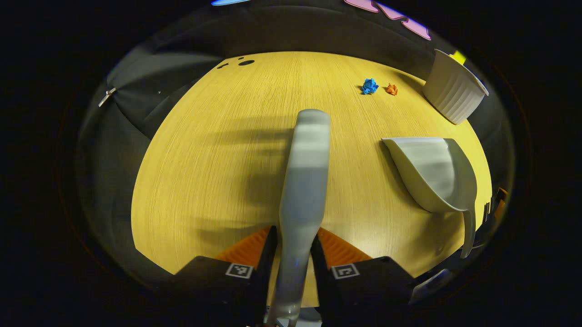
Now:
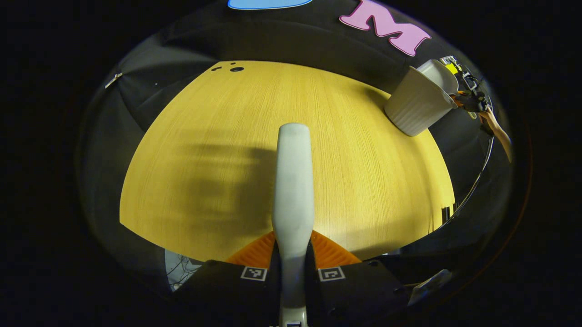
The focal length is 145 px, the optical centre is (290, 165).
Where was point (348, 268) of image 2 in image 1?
on the gripper
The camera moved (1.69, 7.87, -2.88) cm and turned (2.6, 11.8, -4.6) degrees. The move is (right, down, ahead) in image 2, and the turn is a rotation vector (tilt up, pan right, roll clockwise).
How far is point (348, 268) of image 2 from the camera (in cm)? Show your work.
In image 1: it moves with the camera, so can't triangulate
Depth ~ 6.4 cm
